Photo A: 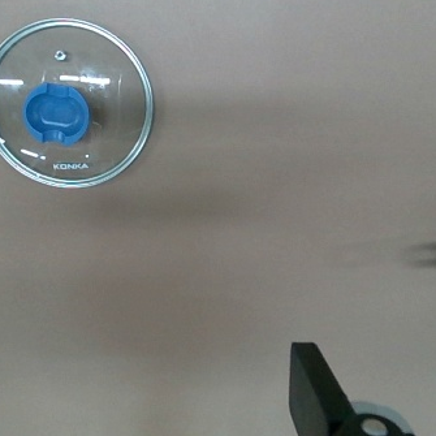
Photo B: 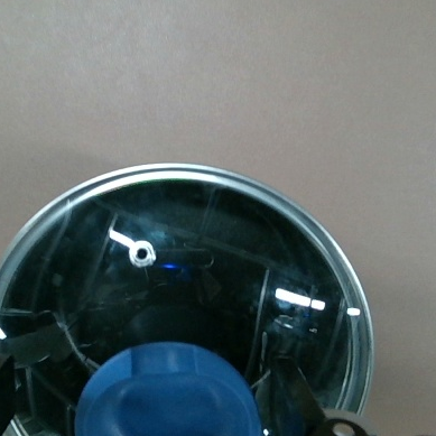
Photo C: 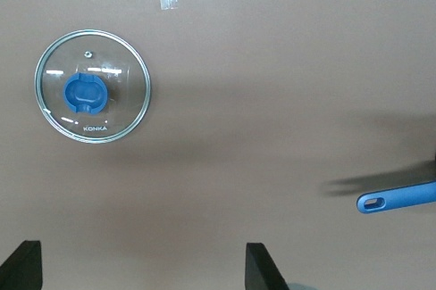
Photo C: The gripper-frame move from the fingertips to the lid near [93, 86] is 9.0 centimeters to the left, 7.8 centimeters up and 31.1 centimeters forward.
